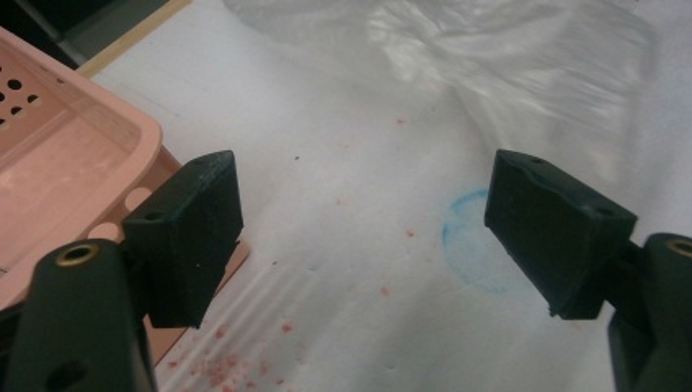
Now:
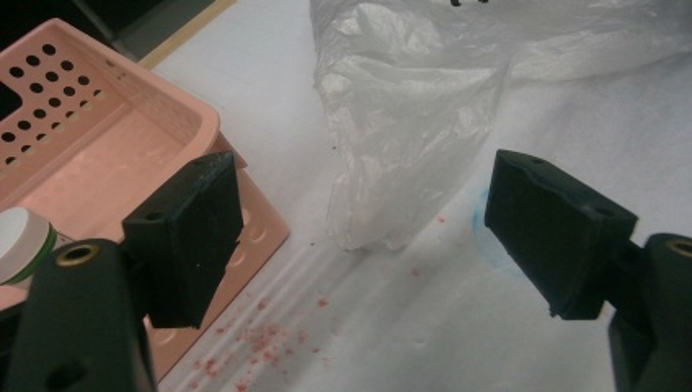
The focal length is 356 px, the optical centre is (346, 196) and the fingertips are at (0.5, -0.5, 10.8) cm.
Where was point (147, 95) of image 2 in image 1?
[86, 104]
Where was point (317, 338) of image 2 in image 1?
[281, 368]
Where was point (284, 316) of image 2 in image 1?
[245, 344]
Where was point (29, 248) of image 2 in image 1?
out of view
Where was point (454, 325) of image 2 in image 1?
[427, 348]
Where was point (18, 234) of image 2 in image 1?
out of view
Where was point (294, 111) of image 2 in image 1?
[252, 120]
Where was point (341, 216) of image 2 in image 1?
[306, 232]
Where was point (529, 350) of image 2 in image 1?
[505, 371]
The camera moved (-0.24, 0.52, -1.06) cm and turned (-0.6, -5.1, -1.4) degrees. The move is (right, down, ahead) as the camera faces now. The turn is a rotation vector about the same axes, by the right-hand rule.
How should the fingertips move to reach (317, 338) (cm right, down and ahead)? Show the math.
Same point in image 1: (281, 368)
Lens distortion: small
Corrected for the turn = (281, 368) rotated by (0.6, 5.1, 1.4) degrees = (309, 360)
Shift in y = 360 - 338 = 22 px
Pixels from centre = 360 - 196 = 164 px
Depth = (focal length × move down - pixels from centre × move ahead) / shift = (356 × 0.52 - 164 × (-1.06)) / 22 = (185.12 - (-173.84)) / 22 = 358.96 / 22 = 16.3 cm
Right of the camera = (x - centre x) × depth / focal length = (317 - 346) × 16.3 / 356 = -1.3 cm
Down from the camera = (y - centre y) × depth / focal length = (338 - 196) × 16.3 / 356 = 6.5 cm
From the fingertips = (right, down, depth) - fingertips = (-1.3, 6.5, 16.3) - (0.5, -0.5, 10.8) = (-1.8, 7.0, 5.5) cm
Between the fingers? no
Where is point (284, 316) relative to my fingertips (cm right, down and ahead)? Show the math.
Same point in image 1: (245, 344)
Lens distortion: small
Corrected for the turn = (245, 344) rotated by (0.6, 5.1, 1.4) degrees = (275, 335)
Shift in y = 335 - 316 = 19 px
Pixels from centre = 335 - 196 = 139 px
Depth = (focal length × move down - pixels from centre × move ahead) / shift = (356 × 0.52 - 139 × (-1.06)) / 19 = (185.12 - (-147.34)) / 19 = 332.46 / 19 = 17.5 cm
Right of the camera = (x - centre x) × depth / focal length = (284 - 346) × 17.5 / 356 = -3.0 cm
Down from the camera = (y - centre y) × depth / focal length = (316 - 196) × 17.5 / 356 = 5.9 cm
From the fingertips = (right, down, depth) - fingertips = (-3.0, 5.9, 17.5) - (0.5, -0.5, 10.8) = (-3.5, 6.4, 6.7) cm
Between the fingers? no
